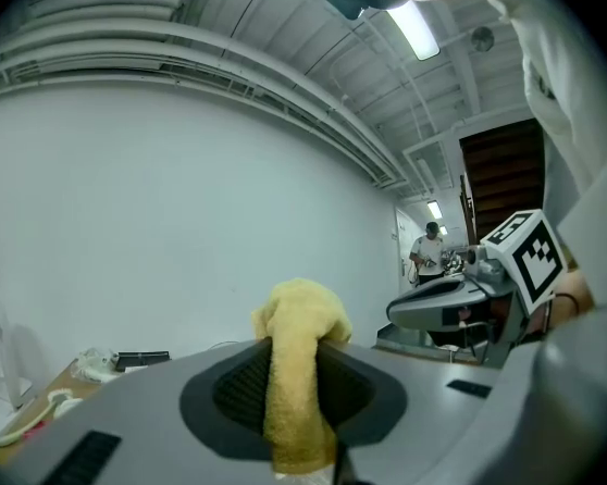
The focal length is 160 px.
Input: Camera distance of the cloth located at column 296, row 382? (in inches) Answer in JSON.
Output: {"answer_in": 3.2}
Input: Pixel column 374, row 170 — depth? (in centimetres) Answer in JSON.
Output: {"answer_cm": 232.3}
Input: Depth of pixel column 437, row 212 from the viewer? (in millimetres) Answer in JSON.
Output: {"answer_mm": 3582}
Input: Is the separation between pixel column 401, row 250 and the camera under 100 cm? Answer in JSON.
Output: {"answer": false}
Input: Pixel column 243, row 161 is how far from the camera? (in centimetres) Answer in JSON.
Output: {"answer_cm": 109.9}
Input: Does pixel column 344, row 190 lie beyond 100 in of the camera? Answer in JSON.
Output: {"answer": false}
